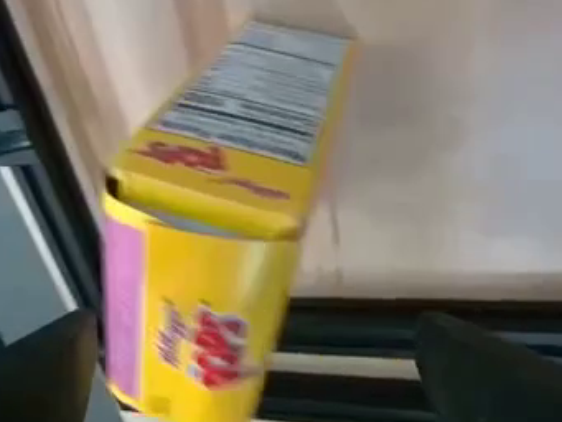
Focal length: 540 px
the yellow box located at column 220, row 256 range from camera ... 10.6 centimetres.
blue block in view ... No.
